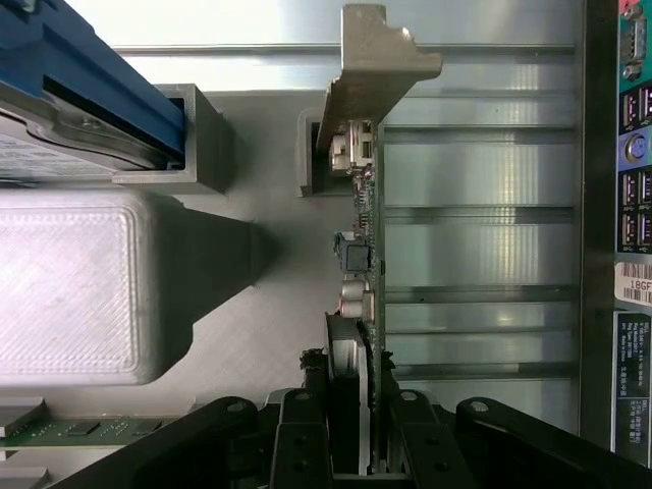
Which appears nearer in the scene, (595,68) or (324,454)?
(324,454)

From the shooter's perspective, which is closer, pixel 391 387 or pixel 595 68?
pixel 391 387

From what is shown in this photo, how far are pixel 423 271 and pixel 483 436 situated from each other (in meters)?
0.111

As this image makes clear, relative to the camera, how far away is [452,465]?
0.076 meters

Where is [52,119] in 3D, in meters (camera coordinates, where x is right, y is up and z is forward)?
(-0.065, 0.031, 0.094)

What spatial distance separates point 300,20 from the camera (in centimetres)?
19.6

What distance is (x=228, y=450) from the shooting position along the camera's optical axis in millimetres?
94

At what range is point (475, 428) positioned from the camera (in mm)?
97

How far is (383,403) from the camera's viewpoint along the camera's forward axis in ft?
0.383

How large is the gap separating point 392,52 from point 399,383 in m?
0.165

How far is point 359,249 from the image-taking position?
5.42 inches

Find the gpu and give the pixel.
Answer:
[368, 205]

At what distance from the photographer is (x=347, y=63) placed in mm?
79

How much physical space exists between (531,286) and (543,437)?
126mm

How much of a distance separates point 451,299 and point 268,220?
0.099 metres

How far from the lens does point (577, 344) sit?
7.56 inches

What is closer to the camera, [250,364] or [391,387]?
[391,387]

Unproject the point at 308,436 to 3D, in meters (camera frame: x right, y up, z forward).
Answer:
(-0.004, -0.040, 0.086)
